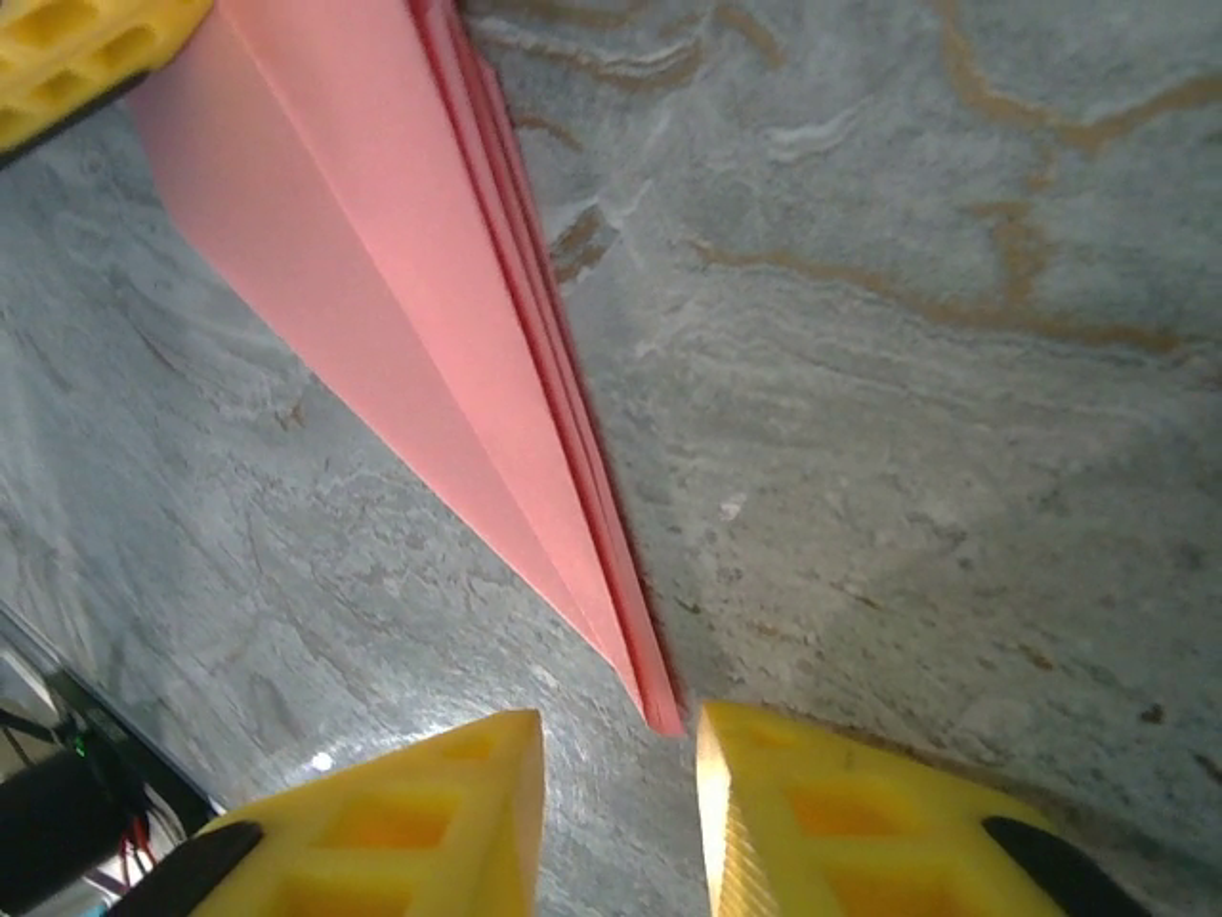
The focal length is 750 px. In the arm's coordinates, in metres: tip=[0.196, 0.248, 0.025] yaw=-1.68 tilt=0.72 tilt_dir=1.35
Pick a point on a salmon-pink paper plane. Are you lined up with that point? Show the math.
Salmon-pink paper plane: pixel (329, 142)
Spot straight below the gripper: (673, 698)
Error right in the image ≈ -0.061 m
Error up in the image ≈ 0.072 m
Image right, in the arm's axes = (cos(yaw), sin(yaw)) = (cos(-1.68), sin(-1.68)) = (-0.109, -0.994)
Image up, in the arm's axes = (-sin(yaw), cos(yaw)) = (0.994, -0.109)
Move = error right × image right + error up × image up = -0.061 × (-0.109, -0.994) + 0.072 × (0.994, -0.109) = (0.078, 0.053) m
Goal = tip + move = (0.196, 0.248) + (0.078, 0.053) = (0.274, 0.301) m
Distance to move = √(0.078² + 0.053²) = 0.094 m
Lined up (within 0.02 m)? 0.094 ≥ 0.02, so no
